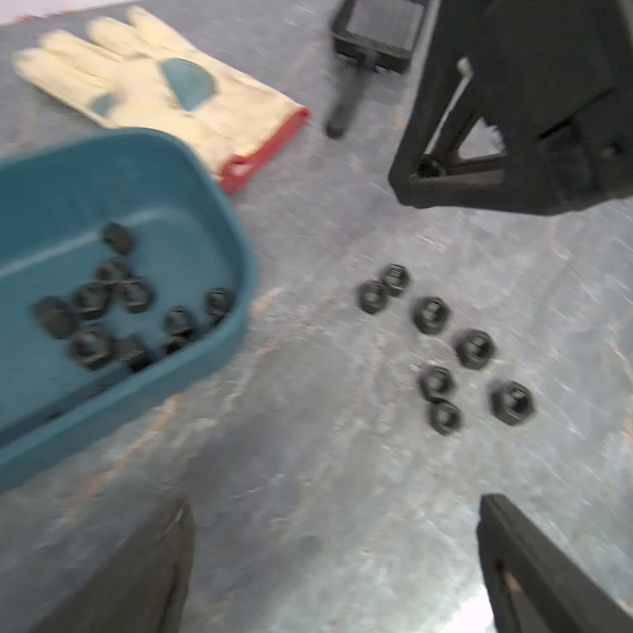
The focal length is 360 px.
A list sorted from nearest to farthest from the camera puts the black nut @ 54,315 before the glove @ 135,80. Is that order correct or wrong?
correct
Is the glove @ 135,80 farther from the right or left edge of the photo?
right
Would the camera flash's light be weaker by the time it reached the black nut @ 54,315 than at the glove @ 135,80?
no
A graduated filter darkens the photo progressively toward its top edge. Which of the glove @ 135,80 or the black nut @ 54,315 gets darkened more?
the glove
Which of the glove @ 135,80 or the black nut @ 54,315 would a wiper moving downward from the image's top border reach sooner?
the glove
